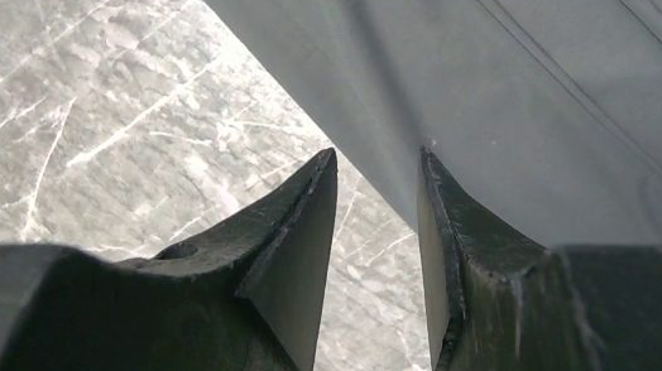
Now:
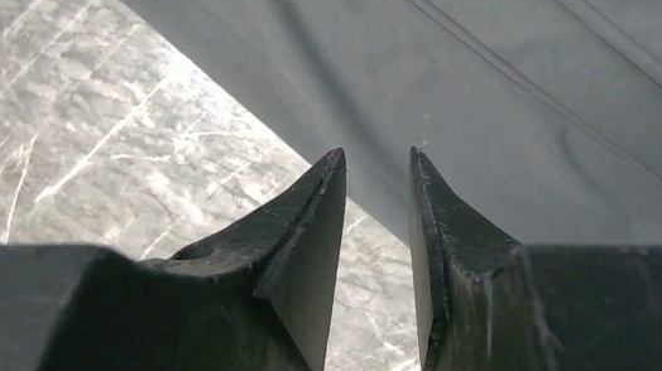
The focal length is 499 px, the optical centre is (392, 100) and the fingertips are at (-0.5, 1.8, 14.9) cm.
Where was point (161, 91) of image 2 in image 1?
[209, 72]
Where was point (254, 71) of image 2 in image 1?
[313, 68]
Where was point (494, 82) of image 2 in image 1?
[574, 117]
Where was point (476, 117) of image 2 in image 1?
[549, 152]
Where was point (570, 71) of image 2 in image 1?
[661, 118]
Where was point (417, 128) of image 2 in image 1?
[483, 153]
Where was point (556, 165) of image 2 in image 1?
[630, 216]
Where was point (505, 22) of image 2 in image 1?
[597, 54]
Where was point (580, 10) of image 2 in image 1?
out of view
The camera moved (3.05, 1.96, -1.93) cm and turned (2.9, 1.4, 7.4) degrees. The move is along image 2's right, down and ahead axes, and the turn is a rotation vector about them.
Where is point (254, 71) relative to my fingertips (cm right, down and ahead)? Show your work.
Same point in image 1: (313, 68)
Lens distortion: small
With the camera's turn undone = (313, 68) rotated by (-2.9, -1.4, -7.4) degrees = (299, 104)
Parallax in x = 299 − 254 = 45 px
Pixels from centre = 299 − 392 = -93 px
Depth = (focal length × move right − pixels from centre × move ahead) / parallax = (499 × 3.05 − (-93) × (-1.93)) / 45 = (1521.95 − 179.49) / 45 = 1342.46 / 45 = 29.8 cm
Right of the camera = (x − centre x) × depth / focal length = (254 − 392) × 29.8 / 499 = -8.2 cm
Down from the camera = (y − centre y) × depth / focal length = (71 − 100) × 29.8 / 499 = -1.7 cm
From the fingertips = (right, down, depth) − fingertips = (-8.2, -1.7, 29.8) − (-0.5, 1.8, 14.9) = (-7.7, -3.5, 14.9) cm
Would the fingertips close on that exact spot? no
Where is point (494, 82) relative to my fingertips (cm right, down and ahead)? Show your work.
Same point in image 1: (574, 117)
Lens distortion: small
With the camera's turn undone = (574, 117) rotated by (-2.9, -1.4, -7.4) degrees = (563, 119)
Parallax in x = 563 − 494 = 69 px
Pixels from centre = 563 − 392 = 171 px
Depth = (focal length × move right − pixels from centre × move ahead) / parallax = (499 × 3.05 − 171 × (-1.93)) / 69 = (1521.95 − (-330.03)) / 69 = 1851.98 / 69 = 26.8 cm
Right of the camera = (x − centre x) × depth / focal length = (494 − 392) × 26.8 / 499 = 5.5 cm
Down from the camera = (y − centre y) × depth / focal length = (82 − 100) × 26.8 / 499 = -1.0 cm
From the fingertips = (right, down, depth) − fingertips = (5.5, -1.0, 26.8) − (-0.5, 1.8, 14.9) = (6.0, -2.8, 11.9) cm
Would the fingertips close on that exact spot? no
